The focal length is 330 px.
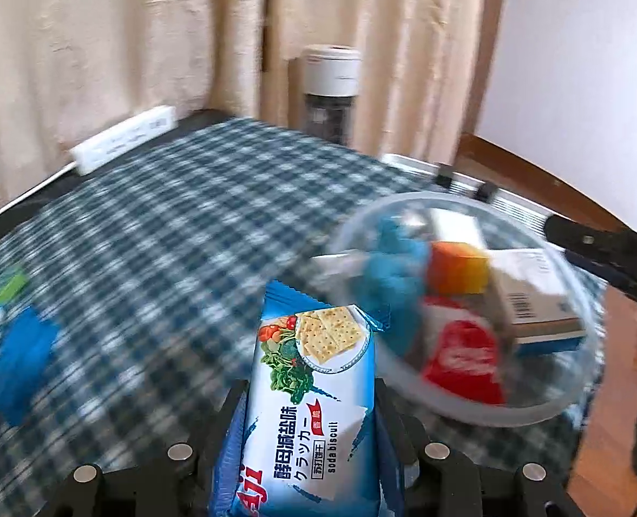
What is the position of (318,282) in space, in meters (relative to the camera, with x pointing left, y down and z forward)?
(0.000, 0.019, 0.258)

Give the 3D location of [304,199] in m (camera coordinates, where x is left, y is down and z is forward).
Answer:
(0.014, -0.062, 0.343)

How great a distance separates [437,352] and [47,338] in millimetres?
275

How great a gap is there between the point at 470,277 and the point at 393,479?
0.630 feet

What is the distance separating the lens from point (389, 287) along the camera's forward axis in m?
0.189

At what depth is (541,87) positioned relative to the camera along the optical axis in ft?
5.725

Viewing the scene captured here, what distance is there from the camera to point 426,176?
0.676 m

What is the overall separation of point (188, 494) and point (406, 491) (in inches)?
2.07

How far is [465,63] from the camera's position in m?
1.039

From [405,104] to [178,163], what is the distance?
0.795 m

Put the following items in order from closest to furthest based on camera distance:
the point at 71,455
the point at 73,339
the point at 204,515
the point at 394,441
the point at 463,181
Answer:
the point at 204,515, the point at 394,441, the point at 71,455, the point at 73,339, the point at 463,181

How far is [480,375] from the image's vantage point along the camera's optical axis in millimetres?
177

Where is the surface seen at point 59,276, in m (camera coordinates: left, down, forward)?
(0.250, 0.008, 0.253)

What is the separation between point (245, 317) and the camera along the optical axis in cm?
23.1

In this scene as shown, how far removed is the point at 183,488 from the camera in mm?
61

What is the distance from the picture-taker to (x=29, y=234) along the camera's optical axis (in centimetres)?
30.3

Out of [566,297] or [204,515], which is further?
[566,297]

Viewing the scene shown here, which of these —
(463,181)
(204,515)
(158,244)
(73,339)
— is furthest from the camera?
(463,181)

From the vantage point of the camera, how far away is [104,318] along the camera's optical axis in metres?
0.221

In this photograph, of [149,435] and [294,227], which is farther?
[294,227]

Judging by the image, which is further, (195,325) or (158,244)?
(158,244)

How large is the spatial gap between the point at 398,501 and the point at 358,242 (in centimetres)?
20.7

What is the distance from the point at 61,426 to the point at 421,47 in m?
1.169
